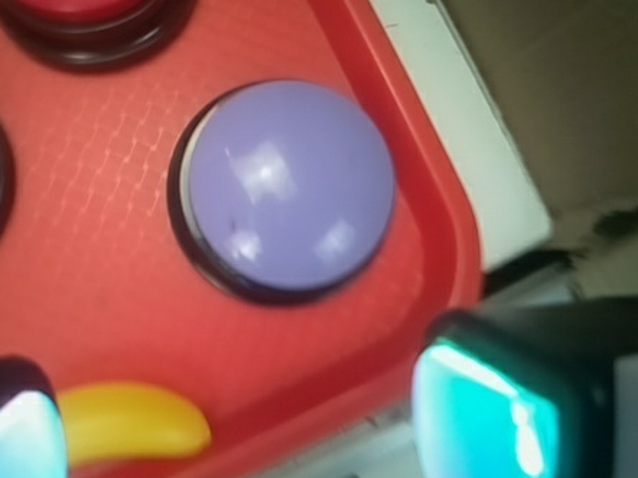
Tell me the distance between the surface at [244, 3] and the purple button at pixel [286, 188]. 9.7 cm
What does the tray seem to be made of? Red plastic
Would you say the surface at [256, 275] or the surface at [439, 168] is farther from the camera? the surface at [439, 168]
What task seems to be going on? The gripper seems to be approaching a tray of objects, perhaps to press a button or pick something up.
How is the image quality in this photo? The image is somewhat soft and blurry, with bright reflections on the shiny surfaces.
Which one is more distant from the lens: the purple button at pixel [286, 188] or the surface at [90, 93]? the surface at [90, 93]
